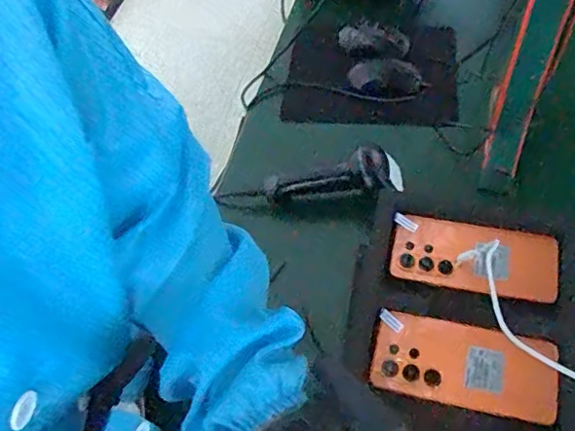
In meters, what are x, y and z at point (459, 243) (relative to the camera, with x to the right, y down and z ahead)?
(0.180, 0.030, 0.565)

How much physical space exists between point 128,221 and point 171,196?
0.113ft

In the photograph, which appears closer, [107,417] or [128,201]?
[128,201]

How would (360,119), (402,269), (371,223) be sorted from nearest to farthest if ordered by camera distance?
(402,269) < (371,223) < (360,119)

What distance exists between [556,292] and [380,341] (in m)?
0.183

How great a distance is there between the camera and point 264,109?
0.822m

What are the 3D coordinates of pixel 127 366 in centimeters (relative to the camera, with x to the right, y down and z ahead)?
(-13.6, 12.9, 49.3)

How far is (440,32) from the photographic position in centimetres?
83.7

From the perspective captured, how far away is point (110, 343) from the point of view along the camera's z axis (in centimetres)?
37.5

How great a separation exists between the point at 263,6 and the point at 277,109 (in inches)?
60.72

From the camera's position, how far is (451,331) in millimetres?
527

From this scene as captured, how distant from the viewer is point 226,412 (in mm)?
343

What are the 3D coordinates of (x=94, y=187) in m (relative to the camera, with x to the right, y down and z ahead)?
(-0.098, -0.015, 0.296)

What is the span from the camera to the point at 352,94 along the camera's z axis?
80.9 cm

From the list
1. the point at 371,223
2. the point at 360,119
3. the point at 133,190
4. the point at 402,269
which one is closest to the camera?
the point at 133,190

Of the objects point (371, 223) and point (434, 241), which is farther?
point (371, 223)

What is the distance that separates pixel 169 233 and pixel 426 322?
11.22 inches

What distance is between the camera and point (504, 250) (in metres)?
0.563

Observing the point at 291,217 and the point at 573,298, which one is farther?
the point at 291,217

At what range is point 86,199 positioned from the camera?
11.60 inches

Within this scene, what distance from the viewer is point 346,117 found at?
0.796m

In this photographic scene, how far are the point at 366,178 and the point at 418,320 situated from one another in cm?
19.4

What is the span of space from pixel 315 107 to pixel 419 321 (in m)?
0.394
